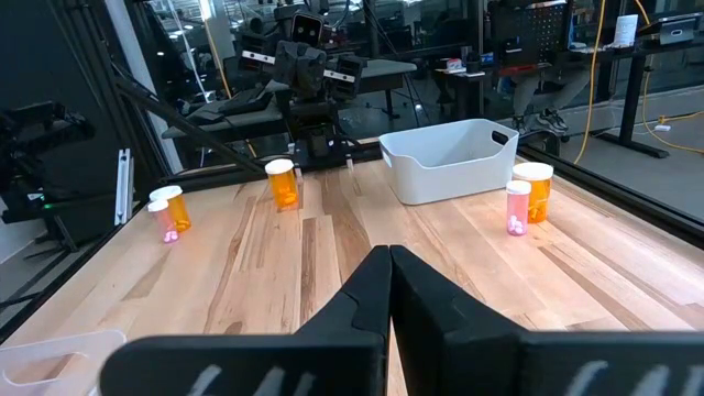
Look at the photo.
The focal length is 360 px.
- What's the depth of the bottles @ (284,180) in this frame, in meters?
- I'd say 0.575 m.
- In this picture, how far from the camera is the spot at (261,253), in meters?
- About 0.465 m.
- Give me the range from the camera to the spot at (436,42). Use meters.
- The spot at (436,42) sits about 3.297 m away.
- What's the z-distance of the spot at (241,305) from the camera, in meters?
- About 0.373 m from the camera.
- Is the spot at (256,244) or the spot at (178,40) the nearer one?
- The spot at (256,244), I think.
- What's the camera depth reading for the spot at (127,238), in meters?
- 0.564 m, roughly.
